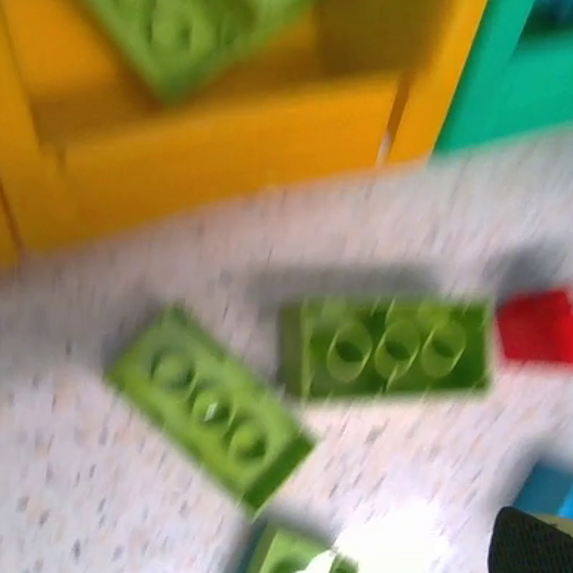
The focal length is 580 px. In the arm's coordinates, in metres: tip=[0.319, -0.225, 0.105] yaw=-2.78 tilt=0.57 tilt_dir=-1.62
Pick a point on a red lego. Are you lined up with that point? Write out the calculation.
Red lego: at (563, 327)
Going straight down, the gripper lands at: (148, 451)
Offset right in the image ≈ 0.126 m
Offset up in the image ≈ 0.039 m
Image right, in the arm's axes = (cos(yaw), sin(yaw)) = (cos(-2.78), sin(-2.78)) = (-0.935, -0.354)
Image up, in the arm's axes = (-sin(yaw), cos(yaw)) = (0.354, -0.935)
Move = offset right · image right + offset up · image up = 0.126 · (-0.935, -0.354) + 0.039 · (0.354, -0.935) = (-0.104, -0.081) m
Target = tip + move = (0.319, -0.225) + (-0.104, -0.081) = (0.215, -0.306) m
Distance to move = √((-0.104)² + (-0.081)²) = 0.132 m
Lined up (within 0.02 m)? 0.132 ≥ 0.02, so no
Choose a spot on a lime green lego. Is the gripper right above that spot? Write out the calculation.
Lime green lego: at (175, 372)
Going straight down, the gripper lands at: (148, 451)
Offset right in the image ≈ 0.006 m
Offset up in the image ≈ 0.025 m
Image right, in the arm's axes = (cos(yaw), sin(yaw)) = (cos(-2.78), sin(-2.78)) = (-0.935, -0.354)
Image up, in the arm's axes = (-sin(yaw), cos(yaw)) = (0.354, -0.935)
Move = offset right · image right + offset up · image up = 0.006 · (-0.935, -0.354) + 0.025 · (0.354, -0.935) = (0.003, -0.025) m
Target = tip + move = (0.319, -0.225) + (0.003, -0.025) = (0.322, -0.250) m
Distance to move = √(0.003² + (-0.025)²) = 0.025 m
Lined up (within 0.02 m)? 0.025 ≥ 0.02, so no
